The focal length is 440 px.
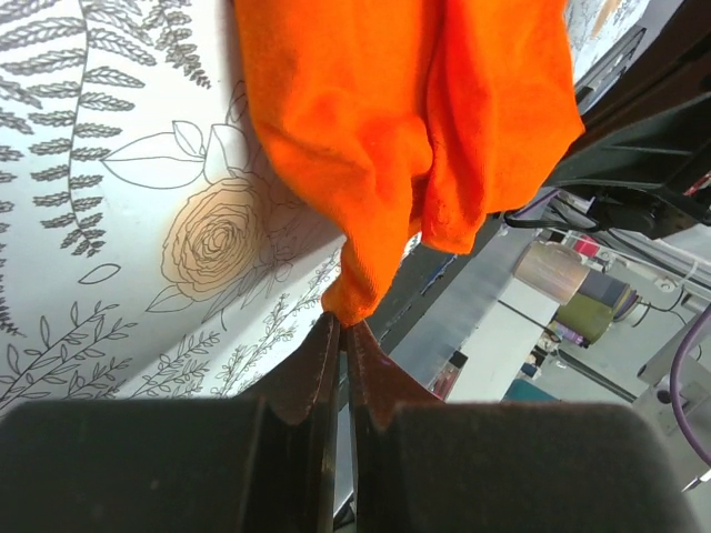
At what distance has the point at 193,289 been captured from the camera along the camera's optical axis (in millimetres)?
130

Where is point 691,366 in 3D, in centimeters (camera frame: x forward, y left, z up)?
(85.1, -68.2, -19.1)

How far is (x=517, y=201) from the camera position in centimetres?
20.4

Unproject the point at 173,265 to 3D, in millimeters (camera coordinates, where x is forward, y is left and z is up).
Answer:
(119, 47, 1)

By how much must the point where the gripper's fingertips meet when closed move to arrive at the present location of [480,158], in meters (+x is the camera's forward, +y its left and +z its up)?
(0.009, -0.050, 0.059)

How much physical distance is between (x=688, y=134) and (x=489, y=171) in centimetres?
13.3

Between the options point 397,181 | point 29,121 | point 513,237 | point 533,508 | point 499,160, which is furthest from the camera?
point 513,237

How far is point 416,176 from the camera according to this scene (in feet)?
0.522

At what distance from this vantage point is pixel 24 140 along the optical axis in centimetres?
7.4

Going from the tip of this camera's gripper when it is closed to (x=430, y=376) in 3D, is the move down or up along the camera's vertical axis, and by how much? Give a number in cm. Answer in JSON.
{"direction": "down", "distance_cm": 15.6}

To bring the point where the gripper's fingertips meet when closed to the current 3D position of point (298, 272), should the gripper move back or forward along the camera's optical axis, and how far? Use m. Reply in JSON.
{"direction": "forward", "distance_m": 0.027}

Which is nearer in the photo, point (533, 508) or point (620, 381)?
point (533, 508)

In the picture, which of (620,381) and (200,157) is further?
(620,381)

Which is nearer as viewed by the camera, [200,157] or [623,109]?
[200,157]

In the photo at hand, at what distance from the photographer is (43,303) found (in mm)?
93

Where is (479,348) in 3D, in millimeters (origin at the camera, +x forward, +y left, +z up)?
(2584, -788, -461)

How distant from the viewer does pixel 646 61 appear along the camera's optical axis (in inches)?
7.97

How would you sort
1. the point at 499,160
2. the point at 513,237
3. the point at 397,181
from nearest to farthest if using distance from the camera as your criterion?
the point at 397,181 → the point at 499,160 → the point at 513,237

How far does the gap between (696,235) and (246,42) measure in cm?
74.9

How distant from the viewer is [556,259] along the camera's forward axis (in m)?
0.840

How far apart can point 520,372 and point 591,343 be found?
0.545m

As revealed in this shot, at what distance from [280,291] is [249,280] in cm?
2.2

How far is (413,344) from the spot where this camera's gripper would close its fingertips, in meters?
0.310

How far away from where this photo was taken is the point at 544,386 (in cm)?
272.5

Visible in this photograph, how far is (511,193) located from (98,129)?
0.558ft

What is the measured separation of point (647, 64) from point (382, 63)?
0.152m

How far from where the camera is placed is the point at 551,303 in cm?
278.2
